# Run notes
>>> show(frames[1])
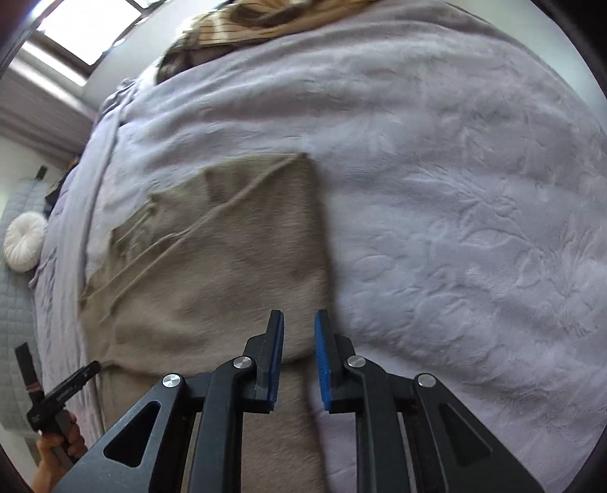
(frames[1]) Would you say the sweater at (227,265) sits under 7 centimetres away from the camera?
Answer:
no
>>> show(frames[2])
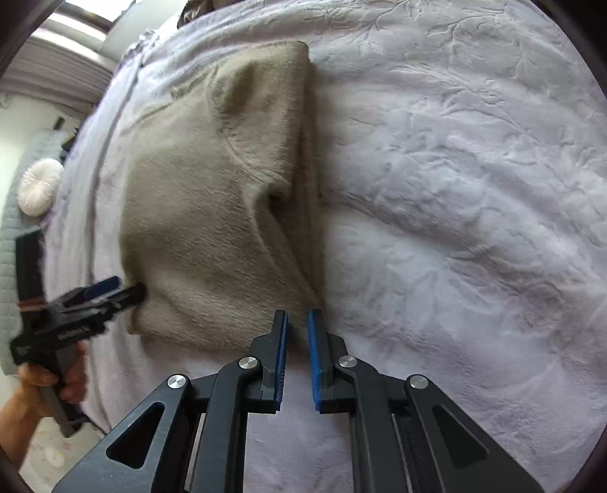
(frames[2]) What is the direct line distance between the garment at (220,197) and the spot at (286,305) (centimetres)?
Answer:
7.8
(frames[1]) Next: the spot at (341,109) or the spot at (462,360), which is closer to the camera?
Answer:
spot at (462,360)
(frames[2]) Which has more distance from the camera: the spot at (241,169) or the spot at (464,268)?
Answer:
spot at (241,169)
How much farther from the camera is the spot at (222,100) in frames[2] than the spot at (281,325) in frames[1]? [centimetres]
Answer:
4.2
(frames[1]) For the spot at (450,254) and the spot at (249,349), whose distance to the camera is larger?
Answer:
spot at (450,254)
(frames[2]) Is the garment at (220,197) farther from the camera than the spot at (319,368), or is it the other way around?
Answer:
garment at (220,197)
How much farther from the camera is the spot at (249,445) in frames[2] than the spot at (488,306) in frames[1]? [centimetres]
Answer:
2.1
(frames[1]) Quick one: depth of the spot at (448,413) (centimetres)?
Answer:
4.8
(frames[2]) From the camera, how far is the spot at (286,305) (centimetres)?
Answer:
12.3
